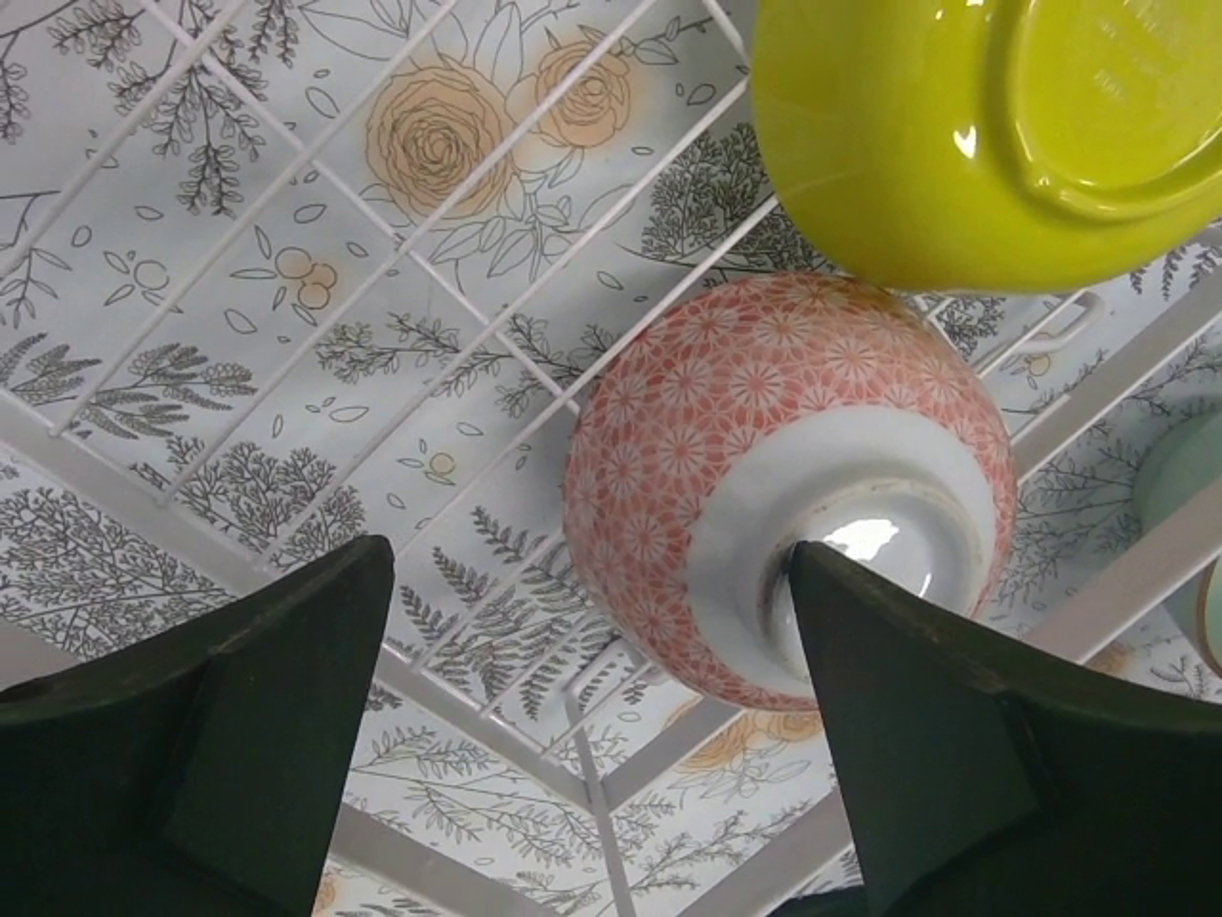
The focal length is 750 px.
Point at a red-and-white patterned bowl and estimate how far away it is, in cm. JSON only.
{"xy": [791, 409], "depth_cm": 15.2}
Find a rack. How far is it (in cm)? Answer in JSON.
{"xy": [1148, 572], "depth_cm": 16.9}
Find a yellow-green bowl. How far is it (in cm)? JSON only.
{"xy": [957, 144], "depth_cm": 13.1}
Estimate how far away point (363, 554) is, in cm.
13.4
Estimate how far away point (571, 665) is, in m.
0.277
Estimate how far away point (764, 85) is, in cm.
15.8
